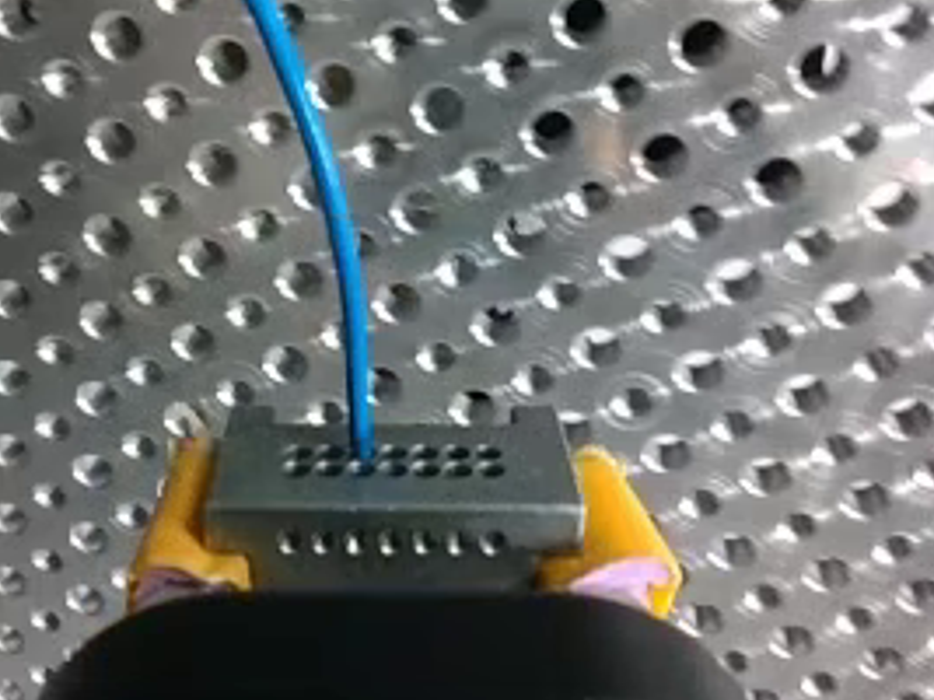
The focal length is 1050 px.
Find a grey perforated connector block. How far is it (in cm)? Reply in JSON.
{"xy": [442, 516], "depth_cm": 11.2}
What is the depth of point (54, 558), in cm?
26.0
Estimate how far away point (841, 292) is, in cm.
19.3
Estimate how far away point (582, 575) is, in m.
0.112
